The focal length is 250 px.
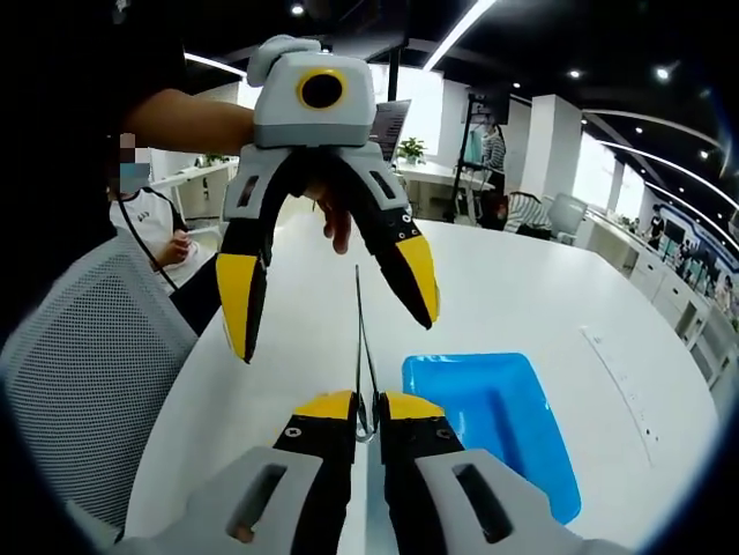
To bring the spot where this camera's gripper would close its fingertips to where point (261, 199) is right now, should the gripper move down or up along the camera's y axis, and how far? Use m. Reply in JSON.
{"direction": "up", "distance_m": 0.107}

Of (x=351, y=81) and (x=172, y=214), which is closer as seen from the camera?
(x=351, y=81)

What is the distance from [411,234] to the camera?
13.5 cm

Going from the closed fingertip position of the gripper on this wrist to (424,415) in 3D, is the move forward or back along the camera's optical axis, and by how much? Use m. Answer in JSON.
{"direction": "back", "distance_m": 0.042}

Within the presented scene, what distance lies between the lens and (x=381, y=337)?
0.279 metres

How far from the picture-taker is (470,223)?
2183mm

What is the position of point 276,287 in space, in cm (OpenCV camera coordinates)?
(-14.1, 0.7, 34.4)

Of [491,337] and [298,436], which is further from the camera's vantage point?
[491,337]

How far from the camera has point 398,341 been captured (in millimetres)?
274

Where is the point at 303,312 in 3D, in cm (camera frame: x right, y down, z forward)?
(-8.7, 3.9, 30.2)

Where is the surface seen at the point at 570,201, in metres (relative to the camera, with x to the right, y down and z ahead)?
(1.854, -0.749, 1.606)

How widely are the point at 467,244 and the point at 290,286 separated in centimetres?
41.4

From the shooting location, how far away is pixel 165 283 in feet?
1.899

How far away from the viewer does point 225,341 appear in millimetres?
243

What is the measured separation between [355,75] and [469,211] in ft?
7.536

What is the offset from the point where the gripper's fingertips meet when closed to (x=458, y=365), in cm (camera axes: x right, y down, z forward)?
(7.2, 1.0, 6.7)

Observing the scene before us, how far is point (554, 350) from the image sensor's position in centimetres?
26.3

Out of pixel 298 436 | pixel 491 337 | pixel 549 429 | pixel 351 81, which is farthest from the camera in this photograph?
pixel 491 337

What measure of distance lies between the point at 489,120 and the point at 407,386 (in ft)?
6.293

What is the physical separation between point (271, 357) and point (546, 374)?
1.066 feet

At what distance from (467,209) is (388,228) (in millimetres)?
2324

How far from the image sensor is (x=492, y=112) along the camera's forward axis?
1278 millimetres

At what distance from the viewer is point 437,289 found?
0.129m

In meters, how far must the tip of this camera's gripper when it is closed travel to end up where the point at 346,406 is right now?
0.038

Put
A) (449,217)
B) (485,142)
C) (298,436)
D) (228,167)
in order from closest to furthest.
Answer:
(298,436)
(485,142)
(449,217)
(228,167)

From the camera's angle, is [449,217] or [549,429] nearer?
[549,429]

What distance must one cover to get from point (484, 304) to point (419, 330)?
0.422ft
